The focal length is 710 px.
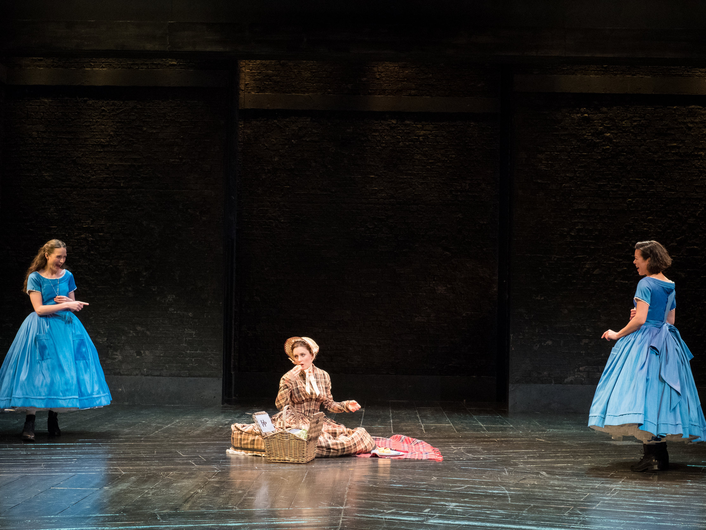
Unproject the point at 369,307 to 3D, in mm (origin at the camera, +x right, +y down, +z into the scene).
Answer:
(218, 547, 9241)

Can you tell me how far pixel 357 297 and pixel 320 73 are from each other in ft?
9.70

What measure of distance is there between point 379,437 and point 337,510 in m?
2.13

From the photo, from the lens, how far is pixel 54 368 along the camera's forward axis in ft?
18.8

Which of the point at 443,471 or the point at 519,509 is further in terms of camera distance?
the point at 443,471

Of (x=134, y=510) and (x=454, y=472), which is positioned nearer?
(x=134, y=510)

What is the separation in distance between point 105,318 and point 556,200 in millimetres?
5438

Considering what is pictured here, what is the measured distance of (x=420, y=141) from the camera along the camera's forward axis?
931 centimetres

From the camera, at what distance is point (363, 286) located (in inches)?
364

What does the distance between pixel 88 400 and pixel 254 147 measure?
14.6ft

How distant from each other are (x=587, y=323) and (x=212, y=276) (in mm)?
4368

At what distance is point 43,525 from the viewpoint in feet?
11.0

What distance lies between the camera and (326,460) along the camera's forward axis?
503 centimetres

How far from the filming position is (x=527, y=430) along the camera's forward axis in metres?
6.61

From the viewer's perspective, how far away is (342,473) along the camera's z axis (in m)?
4.55

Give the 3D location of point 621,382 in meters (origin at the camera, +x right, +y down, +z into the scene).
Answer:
(1.81, 0.79, 4.81)

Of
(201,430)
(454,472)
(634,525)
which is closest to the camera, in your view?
(634,525)

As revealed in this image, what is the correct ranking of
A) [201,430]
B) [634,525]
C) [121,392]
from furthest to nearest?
[121,392] → [201,430] → [634,525]

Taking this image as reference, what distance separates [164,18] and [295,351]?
384 centimetres

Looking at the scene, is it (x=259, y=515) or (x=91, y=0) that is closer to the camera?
(x=259, y=515)

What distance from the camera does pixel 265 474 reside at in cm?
451

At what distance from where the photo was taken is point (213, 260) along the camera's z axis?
27.4 ft

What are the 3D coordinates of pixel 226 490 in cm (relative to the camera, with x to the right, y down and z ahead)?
(-72, 128, 407)
